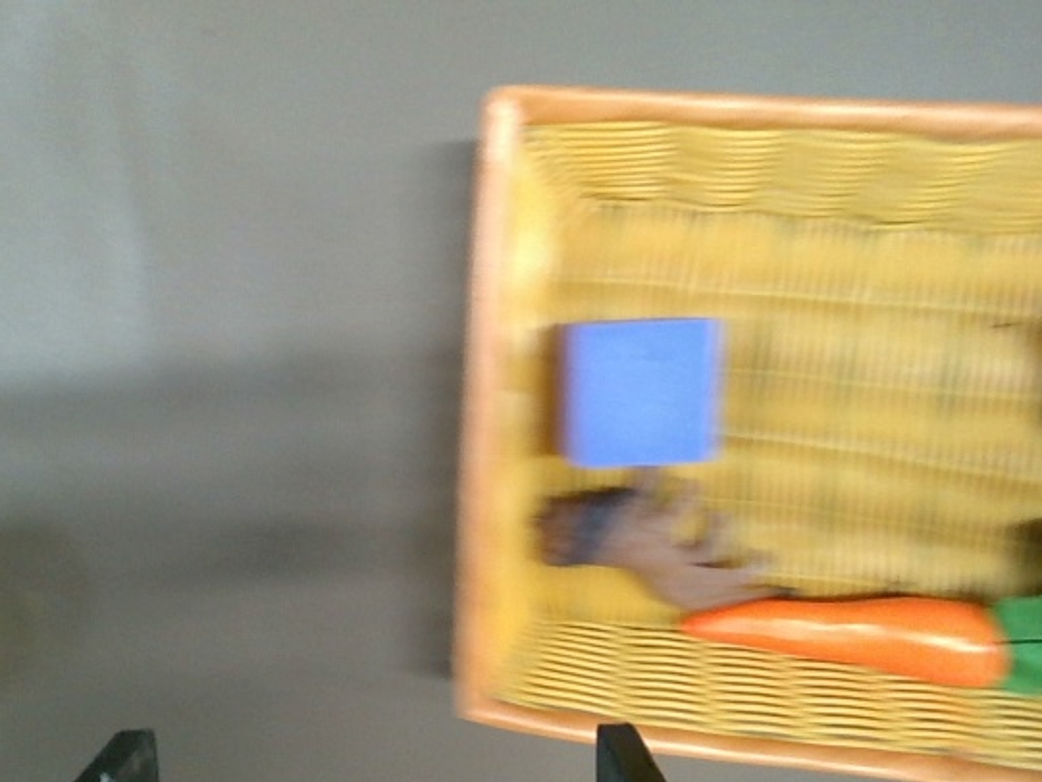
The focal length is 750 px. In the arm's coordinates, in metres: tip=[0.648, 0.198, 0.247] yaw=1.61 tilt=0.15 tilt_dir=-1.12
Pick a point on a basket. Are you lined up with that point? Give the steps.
Basket: pixel (859, 239)
Going straight down, the gripper lands at: (465, 499)
Gap right in the picture: about 0.190 m
Gap up in the picture: about 0.132 m
Picture right, in the arm's axes = (cos(yaw), sin(yaw)) = (cos(1.61), sin(1.61)) = (-0.039, 0.999)
Picture up, in the arm's axes = (-sin(yaw), cos(yaw)) = (-0.999, -0.039)
Move = gap right * picture right + gap up * picture up = 0.190 * (-0.039, 0.999) + 0.132 * (-0.999, -0.039) = (-0.139, 0.185) m
Target = tip + move = (0.648, 0.198) + (-0.139, 0.185) = (0.509, 0.383) m
Length of the move = sqrt((-0.139)^2 + 0.185^2) = 0.231 m
Lined up (within 0.02 m)? 0.231 >= 0.02, so no
